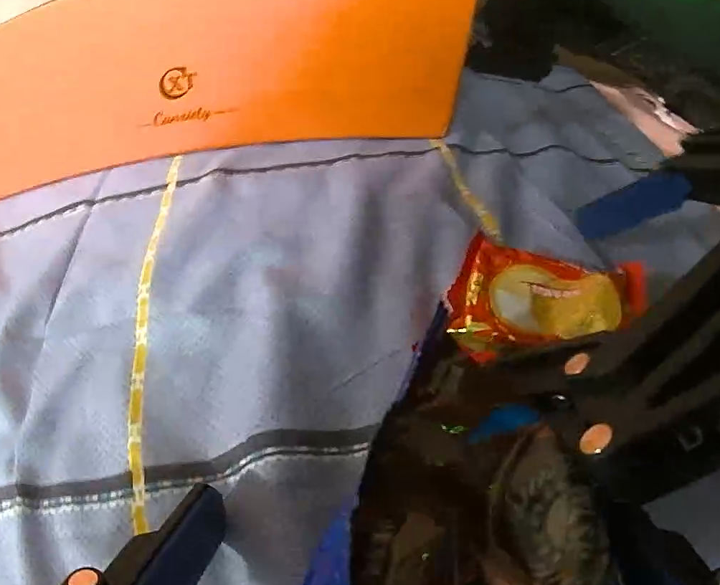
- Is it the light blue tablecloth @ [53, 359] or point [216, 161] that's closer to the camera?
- The light blue tablecloth @ [53, 359] is closest.
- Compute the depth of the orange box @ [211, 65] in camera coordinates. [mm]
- Maybe 200 mm.
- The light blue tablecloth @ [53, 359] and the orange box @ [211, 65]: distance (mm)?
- Around 159 mm, point to point.
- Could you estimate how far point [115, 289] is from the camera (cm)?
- Roughly 15.6 cm.
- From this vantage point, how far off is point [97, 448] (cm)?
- It's 11.3 cm away.
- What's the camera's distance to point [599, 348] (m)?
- That's 0.093 m.
